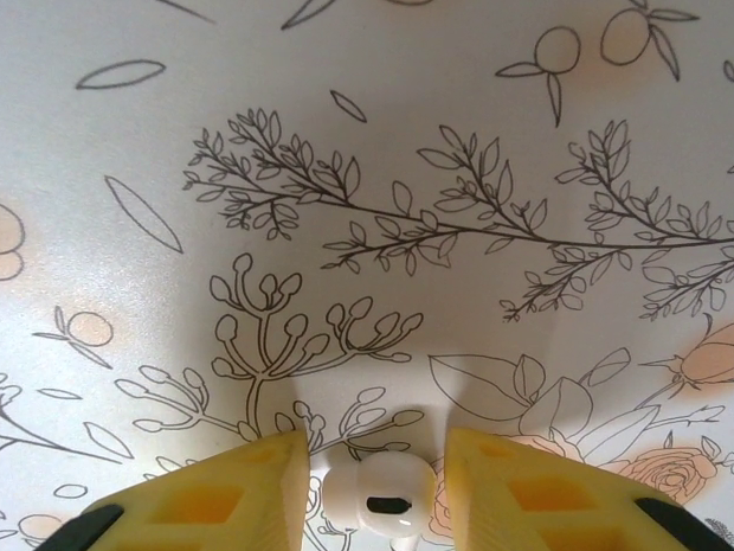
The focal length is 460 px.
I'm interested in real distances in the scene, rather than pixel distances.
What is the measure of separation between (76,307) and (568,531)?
3.06 inches

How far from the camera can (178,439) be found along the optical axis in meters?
0.09

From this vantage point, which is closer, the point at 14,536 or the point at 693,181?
the point at 693,181

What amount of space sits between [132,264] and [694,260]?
92mm

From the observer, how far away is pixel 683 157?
0.07 metres

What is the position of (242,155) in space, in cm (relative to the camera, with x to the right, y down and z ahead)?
(-1.7, -1.6, 6.3)

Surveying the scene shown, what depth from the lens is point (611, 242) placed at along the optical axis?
2.95 inches

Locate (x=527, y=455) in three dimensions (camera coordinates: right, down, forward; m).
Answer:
(0.027, 0.030, 0.077)

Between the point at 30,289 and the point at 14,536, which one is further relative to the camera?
the point at 14,536

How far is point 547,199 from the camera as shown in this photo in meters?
0.07

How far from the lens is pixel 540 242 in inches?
2.90

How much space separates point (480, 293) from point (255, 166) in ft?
0.14

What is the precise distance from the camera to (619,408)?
0.10m

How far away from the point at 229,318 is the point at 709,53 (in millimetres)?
80

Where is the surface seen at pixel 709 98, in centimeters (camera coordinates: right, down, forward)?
(4.9, -2.5, 6.5)

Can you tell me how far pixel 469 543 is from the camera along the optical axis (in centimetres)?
7.5

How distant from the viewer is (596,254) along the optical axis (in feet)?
0.25

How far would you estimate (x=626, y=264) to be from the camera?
7.7 centimetres

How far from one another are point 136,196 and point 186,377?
33 mm

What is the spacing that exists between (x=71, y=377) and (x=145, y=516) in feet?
0.10

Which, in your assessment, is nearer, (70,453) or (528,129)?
(528,129)
